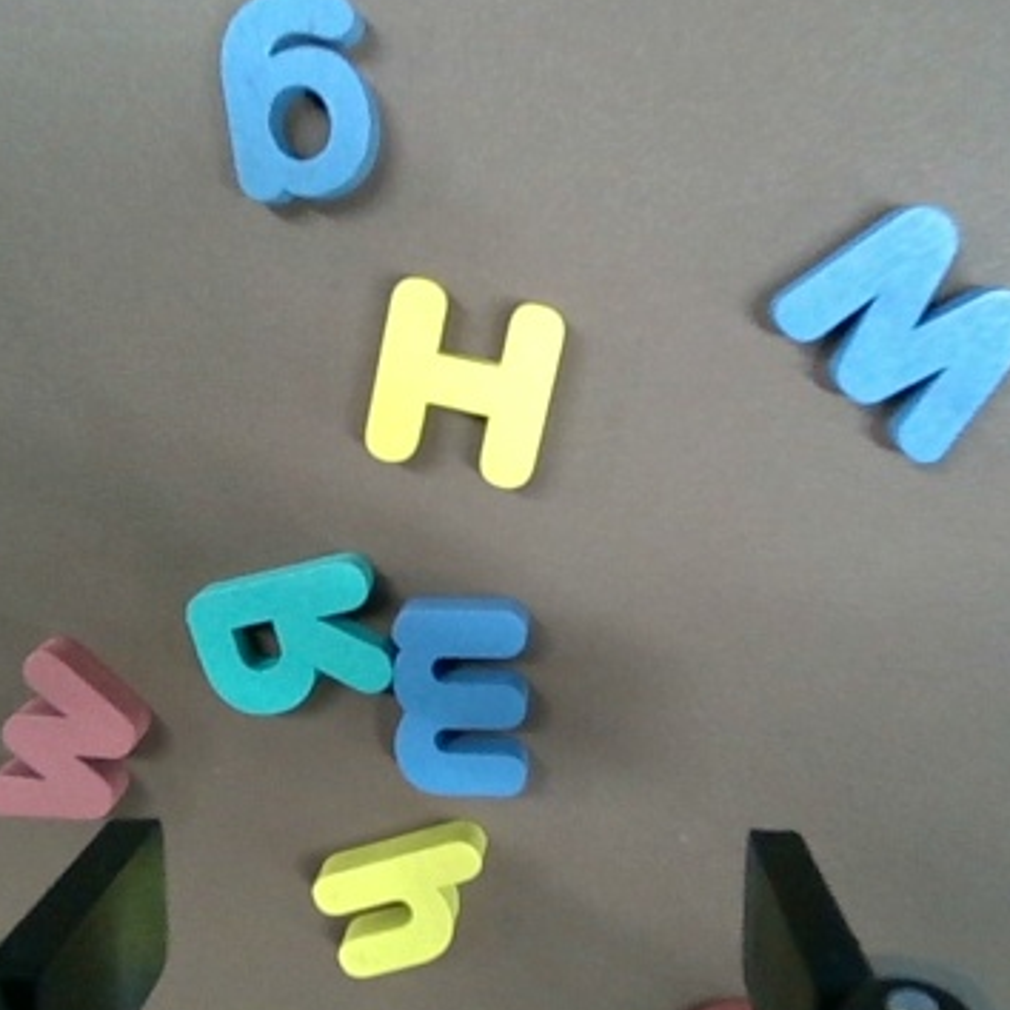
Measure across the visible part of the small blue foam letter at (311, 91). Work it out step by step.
True span ≈ 2.4 cm
Edges: (226, 104), (367, 84)
Apparent span = √((367 - 226)² + (104 - 84)²) = 142 px
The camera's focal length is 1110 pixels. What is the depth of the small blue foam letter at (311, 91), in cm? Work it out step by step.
Distance = focal length · true span / apparent span = 1110 · 2.4 / 142 = 18.8 cm
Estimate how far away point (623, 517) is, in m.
0.200
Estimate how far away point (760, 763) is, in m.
0.209
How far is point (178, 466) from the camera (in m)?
0.202
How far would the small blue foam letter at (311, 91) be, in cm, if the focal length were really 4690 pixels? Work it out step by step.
Distance = focal length · true span / apparent span = 4690 · 2.4 / 142 = 79.3 cm
